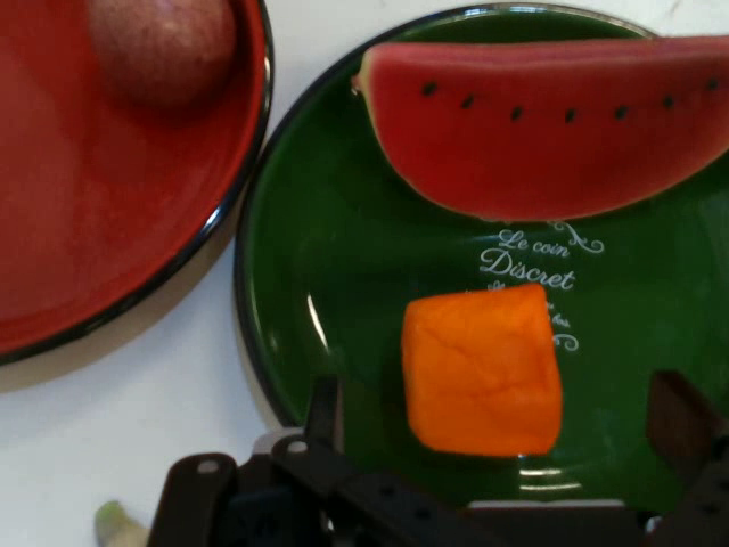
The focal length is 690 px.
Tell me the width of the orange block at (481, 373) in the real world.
~1.9 inches.
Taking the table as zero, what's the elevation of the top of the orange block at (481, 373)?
~2.5 inches.
